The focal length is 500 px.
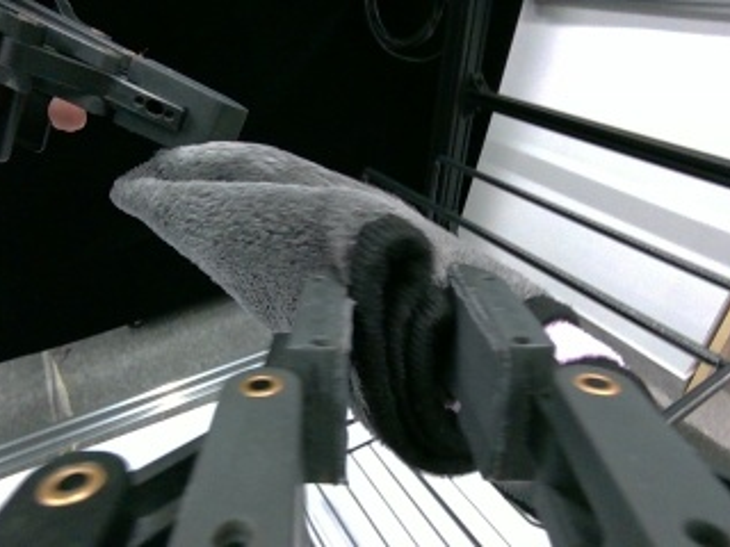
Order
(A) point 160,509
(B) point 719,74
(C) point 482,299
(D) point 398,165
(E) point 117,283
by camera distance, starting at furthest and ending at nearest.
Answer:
1. (D) point 398,165
2. (E) point 117,283
3. (B) point 719,74
4. (C) point 482,299
5. (A) point 160,509

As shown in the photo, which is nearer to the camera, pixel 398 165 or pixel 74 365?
pixel 74 365

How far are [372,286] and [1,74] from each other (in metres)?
0.126

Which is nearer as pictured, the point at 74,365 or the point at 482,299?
the point at 482,299

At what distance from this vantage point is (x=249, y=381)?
7.0 centimetres

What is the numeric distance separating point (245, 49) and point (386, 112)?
0.463 m

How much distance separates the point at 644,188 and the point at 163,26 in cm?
121.5

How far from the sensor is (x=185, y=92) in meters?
0.165

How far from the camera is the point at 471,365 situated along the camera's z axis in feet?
0.286

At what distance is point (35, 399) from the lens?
1249 millimetres

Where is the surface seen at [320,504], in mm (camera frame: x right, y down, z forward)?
(-35, 180, 385)

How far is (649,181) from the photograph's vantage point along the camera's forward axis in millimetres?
1282

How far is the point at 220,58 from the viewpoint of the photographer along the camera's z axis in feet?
3.635

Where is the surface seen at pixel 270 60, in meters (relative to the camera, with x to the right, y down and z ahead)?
(-0.226, -0.511, 1.179)

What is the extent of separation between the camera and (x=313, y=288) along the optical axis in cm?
10.0

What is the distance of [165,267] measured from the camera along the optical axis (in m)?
1.372

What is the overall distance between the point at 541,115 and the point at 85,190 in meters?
1.080
